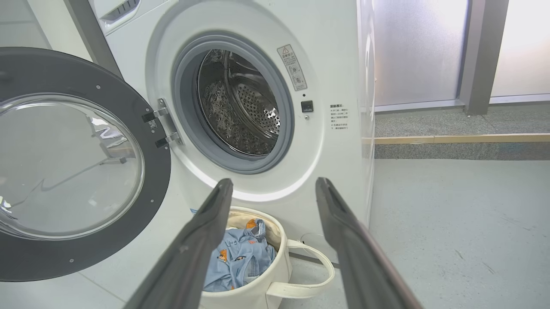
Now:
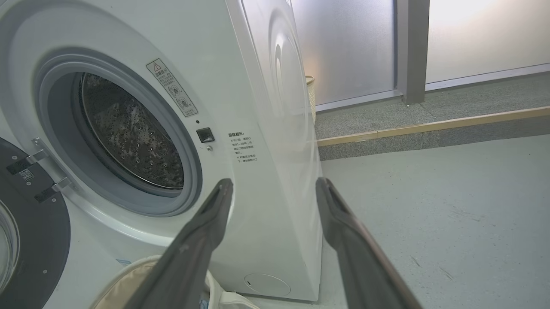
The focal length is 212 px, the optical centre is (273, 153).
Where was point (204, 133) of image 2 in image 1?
[306, 105]
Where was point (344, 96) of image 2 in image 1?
[402, 101]
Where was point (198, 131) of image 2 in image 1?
[302, 103]
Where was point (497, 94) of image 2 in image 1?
out of view
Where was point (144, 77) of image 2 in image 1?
[271, 57]
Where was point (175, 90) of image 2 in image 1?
[294, 69]
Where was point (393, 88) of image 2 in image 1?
[455, 98]
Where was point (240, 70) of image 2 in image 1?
[355, 57]
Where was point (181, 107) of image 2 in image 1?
[294, 82]
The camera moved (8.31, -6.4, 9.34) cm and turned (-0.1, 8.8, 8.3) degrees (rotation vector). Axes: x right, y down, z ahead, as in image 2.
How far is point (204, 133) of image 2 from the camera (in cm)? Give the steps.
In image 1: (306, 105)
Lens distortion: small
Without the rotation = (306, 105) rotated by (0.1, -8.8, -8.3) degrees = (266, 103)
Parallax in x = 266 - 204 = 62 px
Pixels from centre = 266 - 273 = -7 px
Depth = (focal length * move right - pixels from centre * move ahead) / parallax = (212 * 8.31 - (-7) * 9.34) / 62 = (1761.72 - (-65.38)) / 62 = 1827.1 / 62 = 29.5 cm
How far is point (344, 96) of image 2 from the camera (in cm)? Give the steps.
In image 1: (402, 101)
Lens distortion: small
Without the rotation = (402, 101) rotated by (0.1, -8.8, -8.3) degrees = (353, 90)
Parallax in x = 353 - 344 = 9 px, too small to triangulate
Depth: about 104.6 cm
